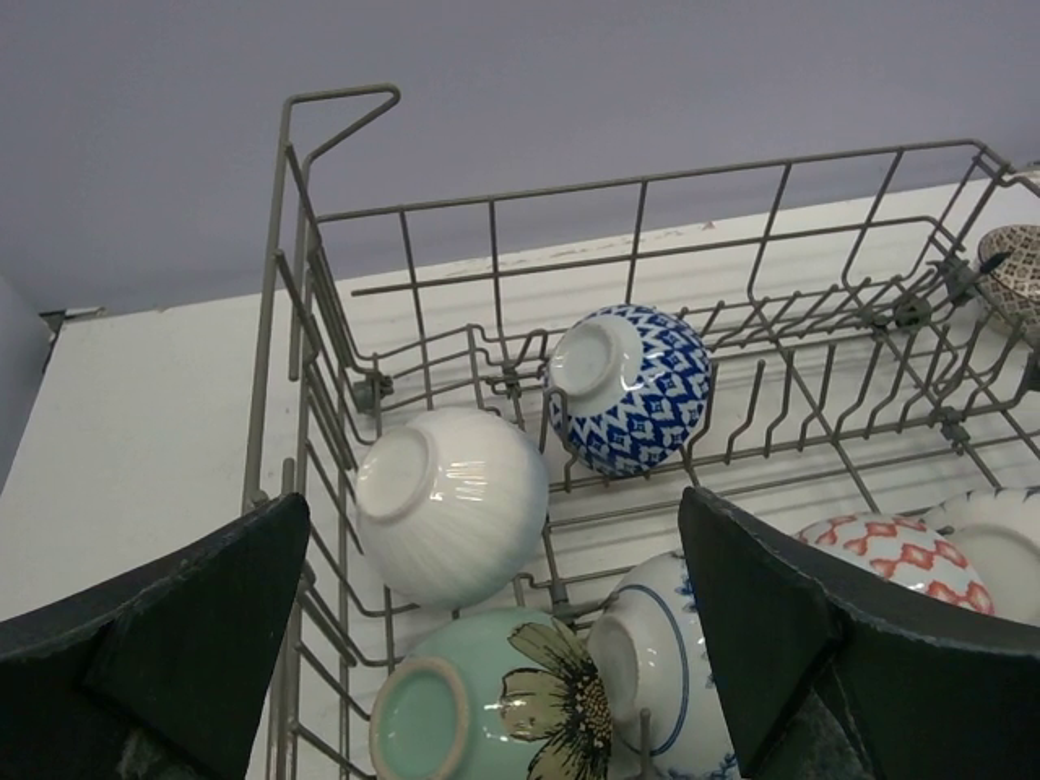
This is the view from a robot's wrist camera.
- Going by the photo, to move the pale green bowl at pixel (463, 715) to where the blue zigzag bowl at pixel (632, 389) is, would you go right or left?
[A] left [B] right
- [B] right
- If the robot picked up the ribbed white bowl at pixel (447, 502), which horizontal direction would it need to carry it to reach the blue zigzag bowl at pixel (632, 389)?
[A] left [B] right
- [B] right
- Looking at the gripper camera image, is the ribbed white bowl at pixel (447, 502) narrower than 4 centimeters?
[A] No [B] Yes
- [A] No
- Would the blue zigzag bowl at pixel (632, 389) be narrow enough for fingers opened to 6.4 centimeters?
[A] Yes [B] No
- [B] No
